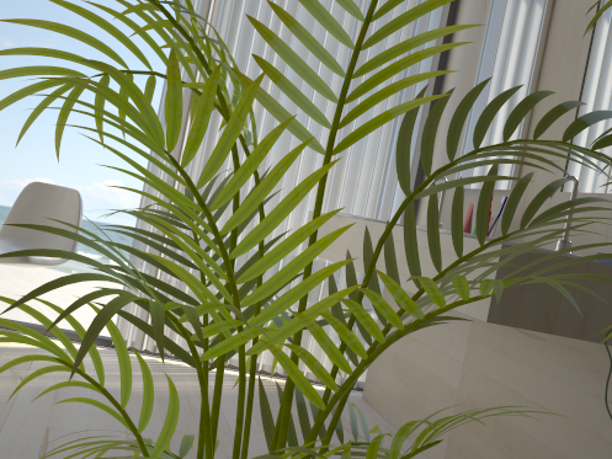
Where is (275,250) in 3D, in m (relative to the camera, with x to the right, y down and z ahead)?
(-0.03, 0.02, 1.07)

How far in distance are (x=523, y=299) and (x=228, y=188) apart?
1.51 m

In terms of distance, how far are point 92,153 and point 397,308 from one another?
429 inches

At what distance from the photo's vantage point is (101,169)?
14886 mm

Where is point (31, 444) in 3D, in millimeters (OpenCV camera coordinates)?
(-741, 581, 2926)

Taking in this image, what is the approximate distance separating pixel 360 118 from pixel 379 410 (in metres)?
1.30

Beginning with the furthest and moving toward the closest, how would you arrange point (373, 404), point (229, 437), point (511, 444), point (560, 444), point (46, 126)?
1. point (46, 126)
2. point (373, 404)
3. point (229, 437)
4. point (511, 444)
5. point (560, 444)

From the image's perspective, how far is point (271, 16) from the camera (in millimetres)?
4793

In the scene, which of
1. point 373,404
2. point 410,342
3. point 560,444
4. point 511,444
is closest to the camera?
point 560,444

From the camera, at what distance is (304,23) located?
4.83 m

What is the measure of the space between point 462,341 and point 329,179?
4.55 feet

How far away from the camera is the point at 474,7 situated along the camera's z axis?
4.79 metres

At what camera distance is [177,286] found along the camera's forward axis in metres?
4.82

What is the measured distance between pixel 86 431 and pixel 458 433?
1209 millimetres

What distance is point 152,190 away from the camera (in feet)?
15.5

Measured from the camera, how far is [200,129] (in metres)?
0.98

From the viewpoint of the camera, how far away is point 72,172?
1483cm

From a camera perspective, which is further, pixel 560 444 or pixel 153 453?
pixel 560 444

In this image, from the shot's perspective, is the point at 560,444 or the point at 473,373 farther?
the point at 473,373

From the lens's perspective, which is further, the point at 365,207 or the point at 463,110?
the point at 365,207

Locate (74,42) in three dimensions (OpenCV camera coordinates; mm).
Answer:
(-3161, -2556, 14747)

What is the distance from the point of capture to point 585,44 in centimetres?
352

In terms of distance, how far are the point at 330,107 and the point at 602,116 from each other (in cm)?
364
